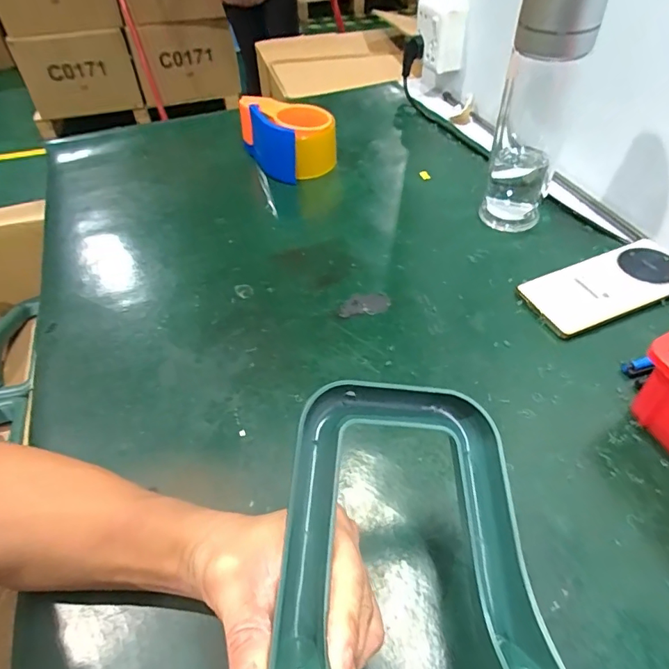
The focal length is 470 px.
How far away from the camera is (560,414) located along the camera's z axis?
1.257 ft

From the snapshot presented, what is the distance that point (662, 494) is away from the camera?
13.18 inches

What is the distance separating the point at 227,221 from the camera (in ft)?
1.990

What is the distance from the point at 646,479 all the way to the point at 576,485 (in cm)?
5.1

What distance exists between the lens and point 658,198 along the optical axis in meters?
0.511

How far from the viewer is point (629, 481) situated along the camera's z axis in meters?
0.343

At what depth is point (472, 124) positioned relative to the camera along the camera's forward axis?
0.766 m

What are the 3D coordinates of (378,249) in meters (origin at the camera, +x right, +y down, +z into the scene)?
(0.050, -0.098, 0.547)

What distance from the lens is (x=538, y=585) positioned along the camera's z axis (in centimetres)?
29.7

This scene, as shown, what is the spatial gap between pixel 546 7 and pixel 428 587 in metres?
0.465

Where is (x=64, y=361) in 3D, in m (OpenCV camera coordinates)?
(-0.255, 0.025, 0.445)

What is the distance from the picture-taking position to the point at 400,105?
81.7cm

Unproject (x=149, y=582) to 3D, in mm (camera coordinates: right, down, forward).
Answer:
(-108, 145, 274)

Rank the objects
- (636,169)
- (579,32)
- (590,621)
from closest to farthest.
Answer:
(590,621), (579,32), (636,169)

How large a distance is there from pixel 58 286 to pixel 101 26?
80.71 inches

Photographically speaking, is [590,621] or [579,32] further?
[579,32]

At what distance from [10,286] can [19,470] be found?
48.8 centimetres

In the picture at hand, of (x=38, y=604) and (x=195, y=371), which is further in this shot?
(x=195, y=371)

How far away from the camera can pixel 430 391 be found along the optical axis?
10.55 inches

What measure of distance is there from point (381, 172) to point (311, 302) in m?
0.294

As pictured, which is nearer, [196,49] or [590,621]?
[590,621]

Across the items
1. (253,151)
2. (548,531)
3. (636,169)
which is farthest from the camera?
(253,151)

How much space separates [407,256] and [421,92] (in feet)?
1.649
